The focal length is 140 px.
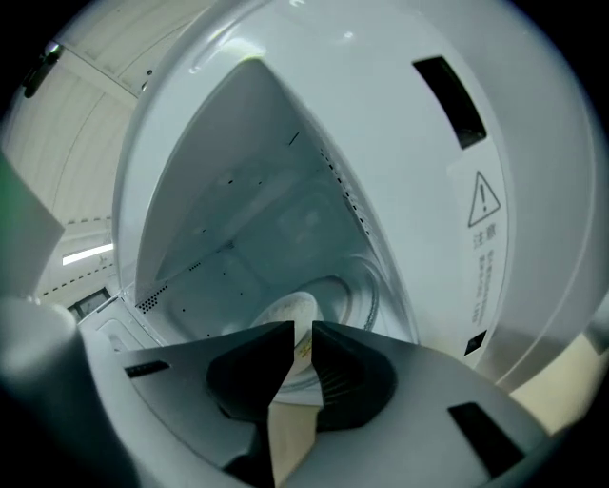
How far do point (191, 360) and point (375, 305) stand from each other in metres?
0.177

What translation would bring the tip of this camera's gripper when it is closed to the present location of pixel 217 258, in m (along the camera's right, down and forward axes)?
(-0.187, -0.032, 0.203)

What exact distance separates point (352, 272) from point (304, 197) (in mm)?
170

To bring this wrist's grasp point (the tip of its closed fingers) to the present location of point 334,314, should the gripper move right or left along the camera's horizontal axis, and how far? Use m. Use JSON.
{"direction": "right", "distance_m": 0.054}

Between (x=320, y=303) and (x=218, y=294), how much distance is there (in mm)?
218

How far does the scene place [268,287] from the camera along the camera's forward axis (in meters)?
0.381

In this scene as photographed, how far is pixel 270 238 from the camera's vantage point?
34.0cm

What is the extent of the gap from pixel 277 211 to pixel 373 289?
23.6 cm

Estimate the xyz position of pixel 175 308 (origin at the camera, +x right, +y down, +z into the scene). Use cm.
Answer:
(-20.7, 9.7, 18.5)

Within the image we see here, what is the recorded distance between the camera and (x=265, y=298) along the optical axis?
14.18 inches

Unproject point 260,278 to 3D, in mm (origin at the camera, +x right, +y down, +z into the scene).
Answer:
(-110, 79, 382)

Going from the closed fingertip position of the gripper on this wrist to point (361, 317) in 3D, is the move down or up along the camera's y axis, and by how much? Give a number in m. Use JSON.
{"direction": "down", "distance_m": 0.028}

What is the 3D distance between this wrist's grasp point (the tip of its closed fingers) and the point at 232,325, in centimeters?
23.7

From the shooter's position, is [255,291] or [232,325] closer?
[232,325]

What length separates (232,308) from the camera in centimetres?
29.4

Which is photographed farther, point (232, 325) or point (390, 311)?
point (232, 325)

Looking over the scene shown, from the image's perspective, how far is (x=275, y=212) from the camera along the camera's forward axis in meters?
0.304

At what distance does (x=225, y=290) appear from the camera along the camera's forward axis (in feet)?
1.005

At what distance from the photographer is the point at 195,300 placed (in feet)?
0.745

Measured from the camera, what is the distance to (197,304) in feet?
0.745

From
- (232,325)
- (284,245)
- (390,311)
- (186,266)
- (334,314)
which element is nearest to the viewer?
(390,311)

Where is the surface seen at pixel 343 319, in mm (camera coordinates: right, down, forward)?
(56, 90, 172)

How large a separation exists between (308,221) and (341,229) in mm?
71

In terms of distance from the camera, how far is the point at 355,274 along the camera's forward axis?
0.232 metres

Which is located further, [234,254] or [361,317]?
[234,254]

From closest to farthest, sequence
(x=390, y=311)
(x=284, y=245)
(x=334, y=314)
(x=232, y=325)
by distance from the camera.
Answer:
(x=390, y=311) < (x=334, y=314) < (x=232, y=325) < (x=284, y=245)

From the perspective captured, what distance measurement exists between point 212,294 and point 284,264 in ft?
0.587
